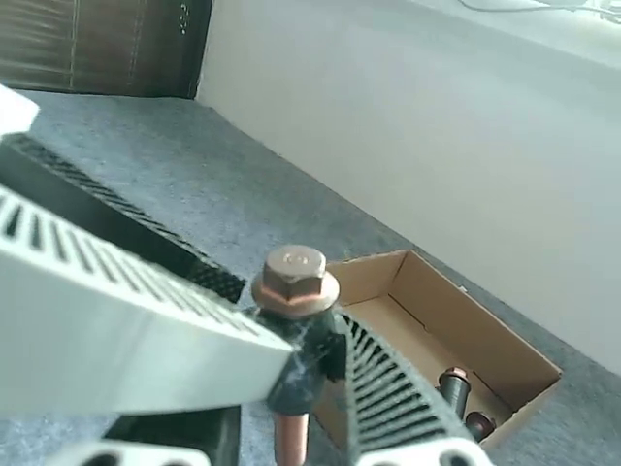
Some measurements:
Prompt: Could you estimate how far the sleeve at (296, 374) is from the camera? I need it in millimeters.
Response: 114 millimeters

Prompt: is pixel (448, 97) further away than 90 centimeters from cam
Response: no

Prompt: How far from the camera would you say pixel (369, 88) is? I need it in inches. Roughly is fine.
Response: 21 inches

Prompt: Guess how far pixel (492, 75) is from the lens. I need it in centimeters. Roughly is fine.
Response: 44 centimeters

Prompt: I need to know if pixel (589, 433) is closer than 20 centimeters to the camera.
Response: no

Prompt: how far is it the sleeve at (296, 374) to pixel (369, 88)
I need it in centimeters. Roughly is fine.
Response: 48 centimeters

